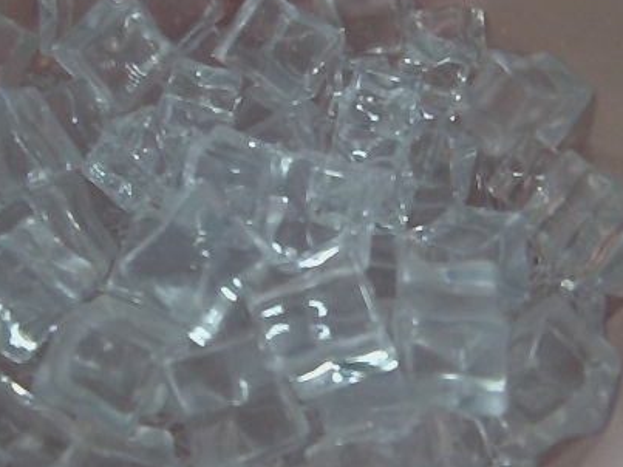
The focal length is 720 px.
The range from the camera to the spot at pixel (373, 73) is 0.189 meters.
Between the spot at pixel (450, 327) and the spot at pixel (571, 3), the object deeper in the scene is the spot at pixel (571, 3).
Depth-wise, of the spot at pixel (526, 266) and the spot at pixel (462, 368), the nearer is the spot at pixel (462, 368).
